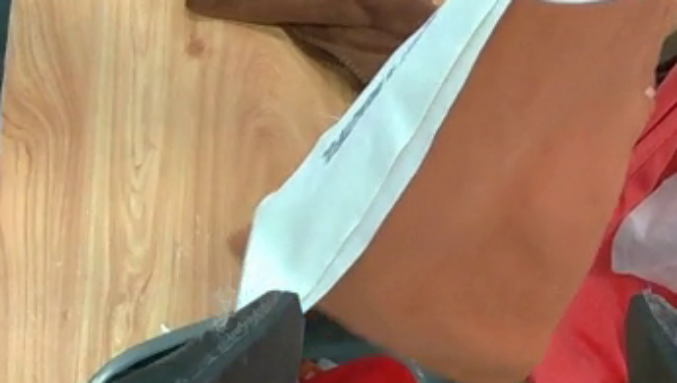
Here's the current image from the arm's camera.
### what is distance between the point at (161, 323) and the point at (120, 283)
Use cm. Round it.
3 centimeters

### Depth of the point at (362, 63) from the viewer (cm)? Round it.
63 centimeters

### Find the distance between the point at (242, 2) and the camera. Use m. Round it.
0.63 meters

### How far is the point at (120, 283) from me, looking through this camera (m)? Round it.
0.55 meters

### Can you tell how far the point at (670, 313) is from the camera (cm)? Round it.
12 centimeters

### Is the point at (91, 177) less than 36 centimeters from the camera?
No

